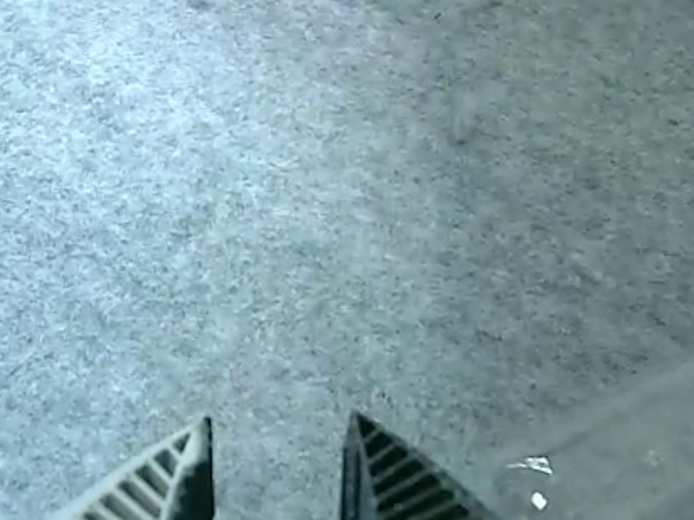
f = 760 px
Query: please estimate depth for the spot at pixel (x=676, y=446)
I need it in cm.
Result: About 24.6 centimeters.
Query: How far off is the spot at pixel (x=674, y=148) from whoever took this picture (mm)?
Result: I'd say 345 millimeters.
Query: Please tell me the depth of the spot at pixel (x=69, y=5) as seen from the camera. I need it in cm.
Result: Depth: 37.5 centimeters.
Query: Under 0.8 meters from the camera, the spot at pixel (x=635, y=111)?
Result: yep
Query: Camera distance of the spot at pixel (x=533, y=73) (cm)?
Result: It's roughly 37.2 centimeters from the lens.
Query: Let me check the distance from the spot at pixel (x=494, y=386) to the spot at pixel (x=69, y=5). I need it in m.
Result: I get 0.277 meters.
